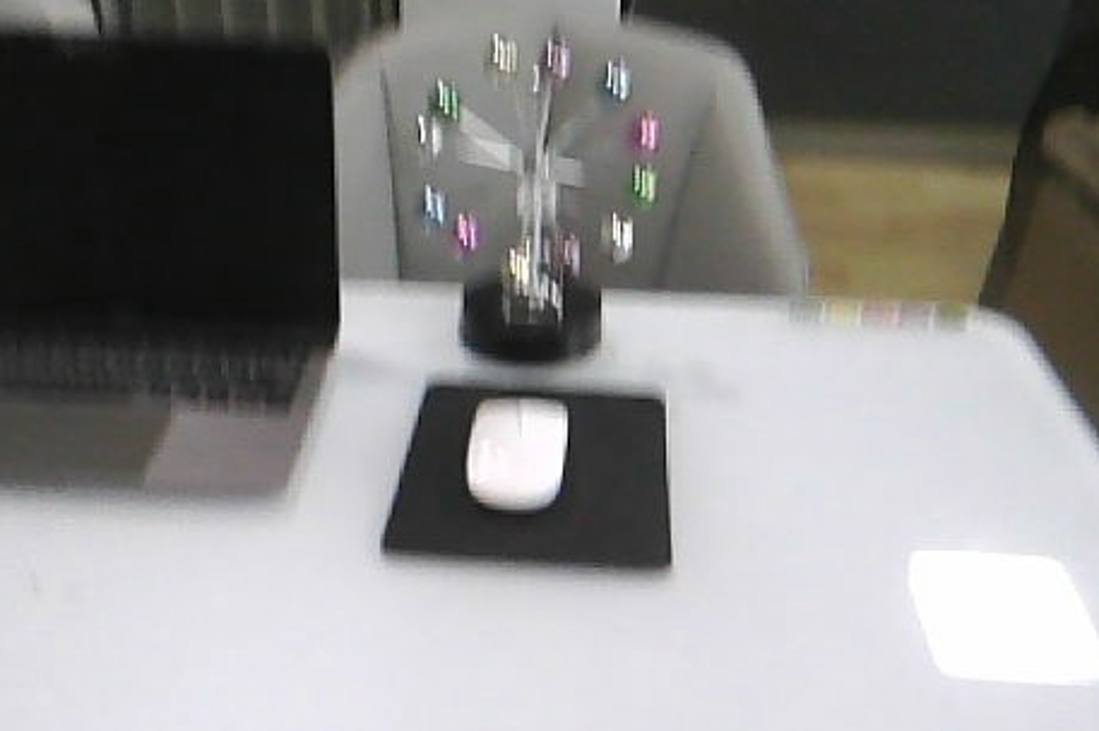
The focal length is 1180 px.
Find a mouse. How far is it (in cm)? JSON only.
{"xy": [520, 434], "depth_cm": 71.3}
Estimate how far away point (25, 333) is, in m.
0.830
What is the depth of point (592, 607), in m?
0.629
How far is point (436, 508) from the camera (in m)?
0.690
